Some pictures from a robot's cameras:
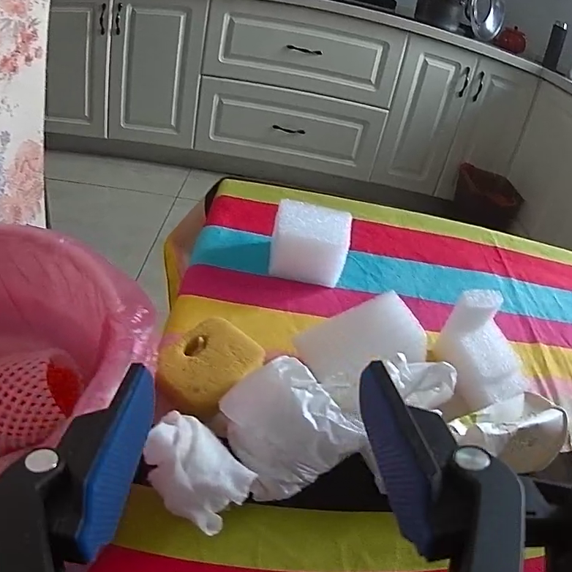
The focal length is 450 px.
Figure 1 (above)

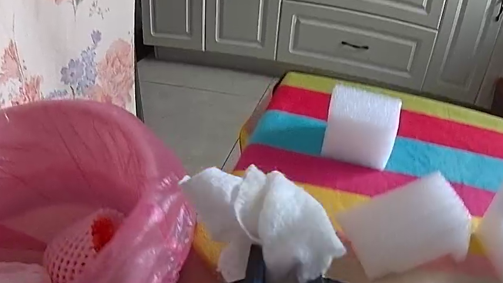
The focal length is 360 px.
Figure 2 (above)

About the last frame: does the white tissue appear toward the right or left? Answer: right
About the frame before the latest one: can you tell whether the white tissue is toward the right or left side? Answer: left
